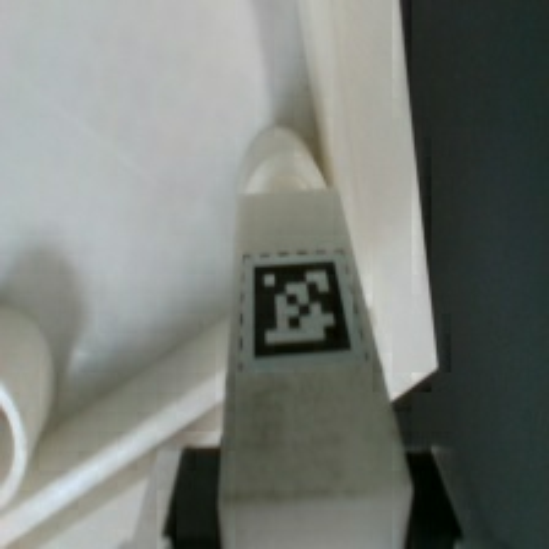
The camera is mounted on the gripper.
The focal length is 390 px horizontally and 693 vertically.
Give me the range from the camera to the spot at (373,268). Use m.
About 0.138 m
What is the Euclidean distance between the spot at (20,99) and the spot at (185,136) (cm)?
About 5.7 cm
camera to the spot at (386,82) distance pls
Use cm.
About 12.4 cm
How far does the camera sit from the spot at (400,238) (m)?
About 0.136 m
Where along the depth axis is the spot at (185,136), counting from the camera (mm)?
About 147 mm
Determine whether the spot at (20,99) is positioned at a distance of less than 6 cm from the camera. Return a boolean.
False
